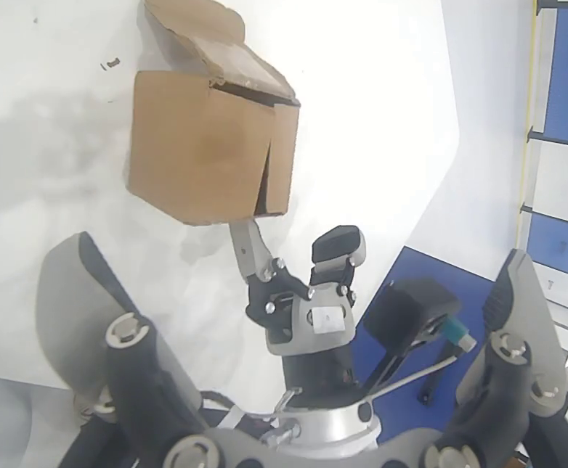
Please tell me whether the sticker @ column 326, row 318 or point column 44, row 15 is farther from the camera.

the sticker @ column 326, row 318

